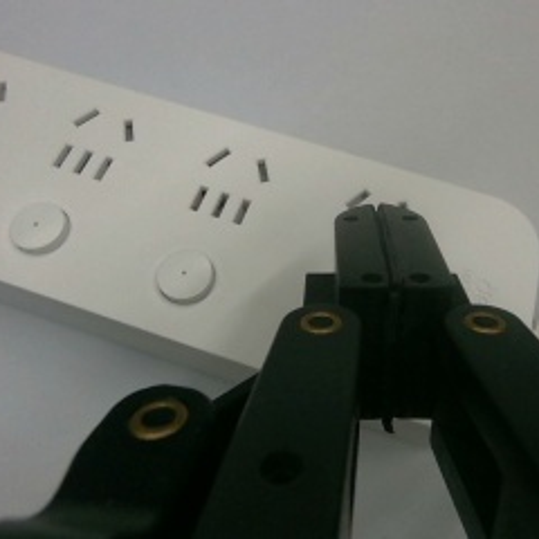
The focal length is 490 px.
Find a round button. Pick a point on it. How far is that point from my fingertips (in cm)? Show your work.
Where the fingertips would meet: at (363, 248), depth: about 10.8 cm
Round button: at (39, 227), depth: about 12.9 cm
Forward = object depth - fingertip depth = 12.9 - 10.8 = 2.1 cm
Right of the fingertips: about -8.5 cm
Down from the fingertips: about -0.7 cm
Distance = sqrt(forward^2 + right^2 + down^2) = sqrt(2.1^2 + (-8.5)^2 + (-0.7)^2) = 8.8 cm
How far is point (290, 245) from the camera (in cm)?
13.3
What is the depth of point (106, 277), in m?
0.127
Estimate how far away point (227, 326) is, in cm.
12.3
